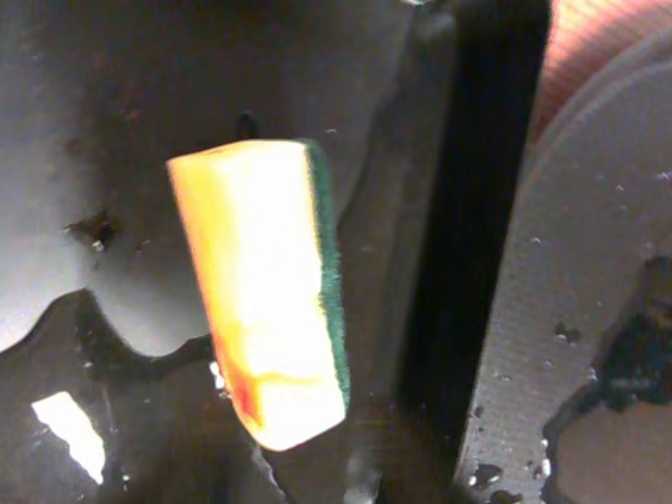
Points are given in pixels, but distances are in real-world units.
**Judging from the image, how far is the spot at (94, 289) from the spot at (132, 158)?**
4.8 centimetres

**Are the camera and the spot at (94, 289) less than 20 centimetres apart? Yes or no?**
yes

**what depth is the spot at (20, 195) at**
14.1 centimetres

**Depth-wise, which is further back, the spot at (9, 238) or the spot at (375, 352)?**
the spot at (375, 352)

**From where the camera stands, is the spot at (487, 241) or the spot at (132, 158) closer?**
the spot at (132, 158)

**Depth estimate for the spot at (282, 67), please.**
17.2 centimetres

